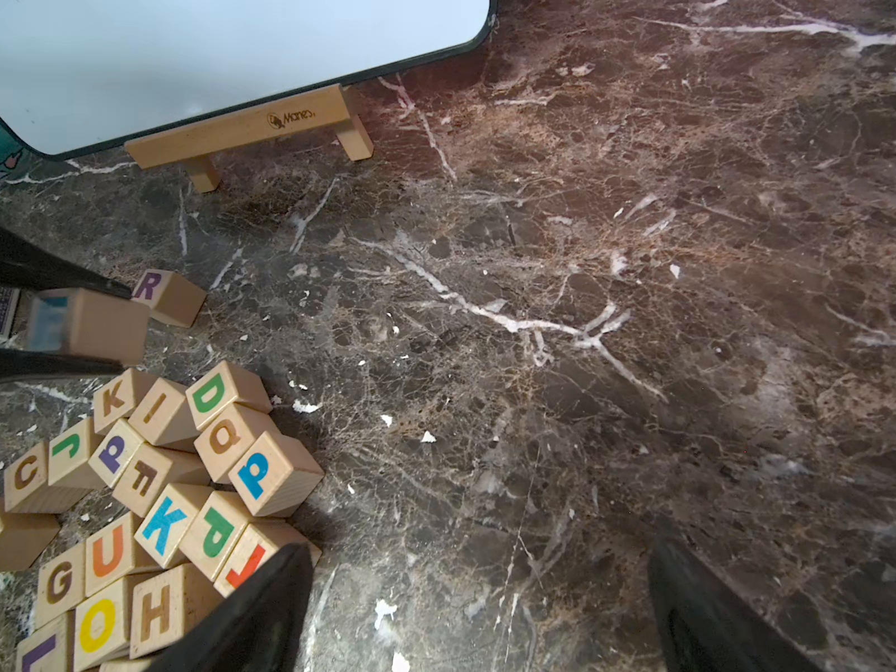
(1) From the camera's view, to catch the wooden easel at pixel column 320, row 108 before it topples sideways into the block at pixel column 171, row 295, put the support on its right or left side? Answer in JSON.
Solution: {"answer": "left"}
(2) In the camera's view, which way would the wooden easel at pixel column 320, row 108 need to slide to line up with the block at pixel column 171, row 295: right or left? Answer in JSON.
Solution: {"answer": "left"}
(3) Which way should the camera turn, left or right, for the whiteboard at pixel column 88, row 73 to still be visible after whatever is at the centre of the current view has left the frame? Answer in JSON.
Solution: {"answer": "left"}
